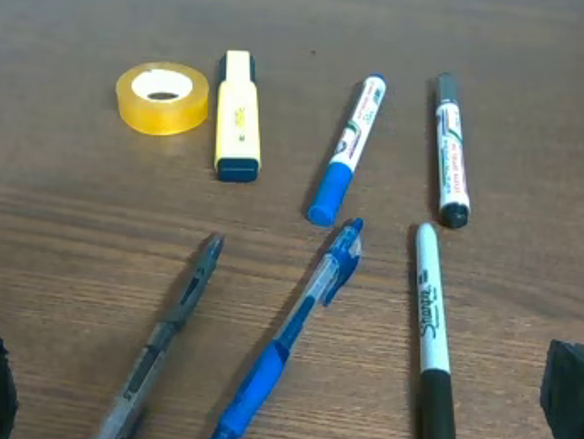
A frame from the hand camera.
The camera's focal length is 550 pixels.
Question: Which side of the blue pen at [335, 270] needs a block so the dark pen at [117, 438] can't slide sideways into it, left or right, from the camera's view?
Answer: left

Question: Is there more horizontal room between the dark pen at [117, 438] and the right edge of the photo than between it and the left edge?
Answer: yes

